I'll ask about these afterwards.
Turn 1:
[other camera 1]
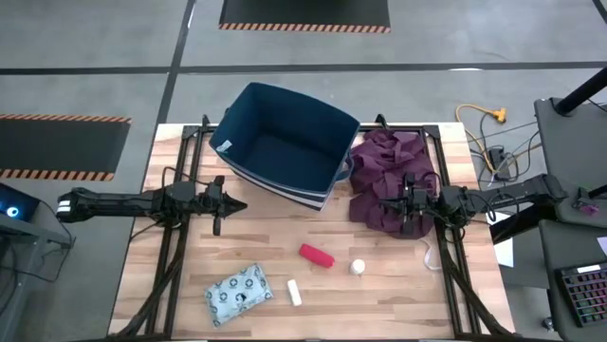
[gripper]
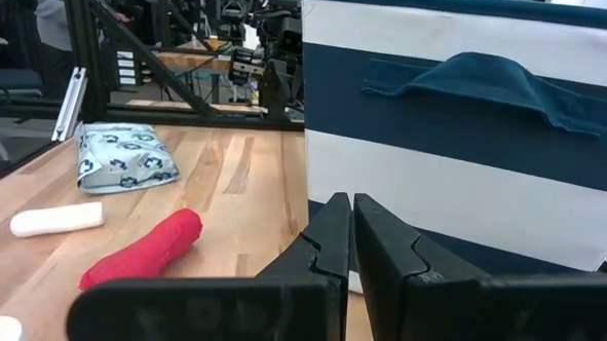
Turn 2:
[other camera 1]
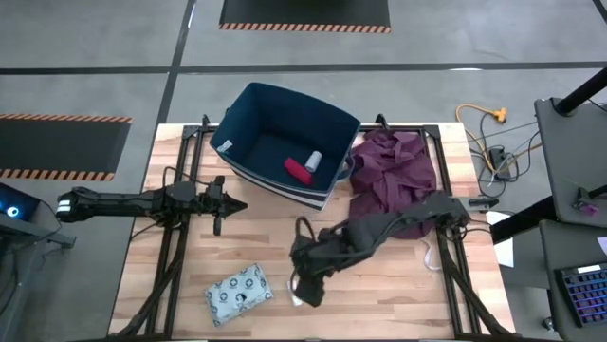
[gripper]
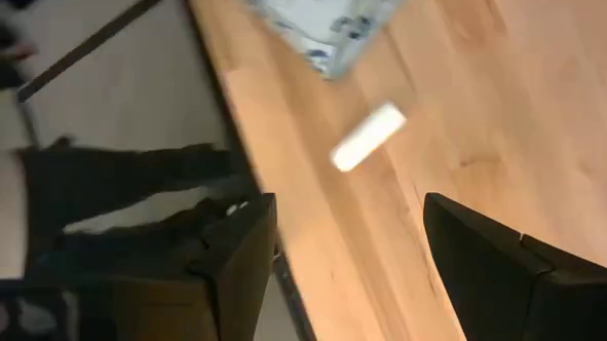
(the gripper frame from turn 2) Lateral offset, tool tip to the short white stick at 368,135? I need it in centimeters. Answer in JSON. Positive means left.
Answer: {"left_cm": -2.7}
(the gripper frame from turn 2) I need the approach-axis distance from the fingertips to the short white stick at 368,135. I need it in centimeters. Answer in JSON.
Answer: {"result_cm": 19.9}
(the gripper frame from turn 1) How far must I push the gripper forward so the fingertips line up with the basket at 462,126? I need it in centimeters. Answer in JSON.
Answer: {"result_cm": 12.1}
